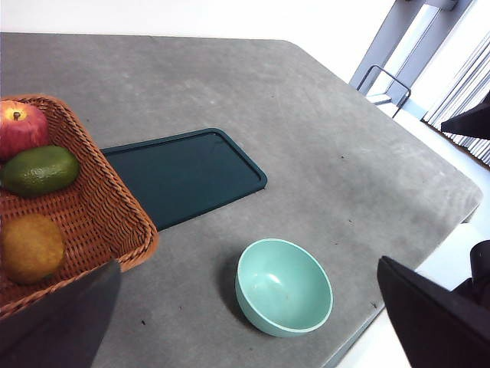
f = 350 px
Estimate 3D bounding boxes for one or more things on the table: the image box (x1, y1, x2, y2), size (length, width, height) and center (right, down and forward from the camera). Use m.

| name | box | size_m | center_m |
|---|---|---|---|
| mint green bowl | [235, 238, 333, 337] | [0.117, 0.113, 0.050] | [0.041, 0.133, 0.431] |

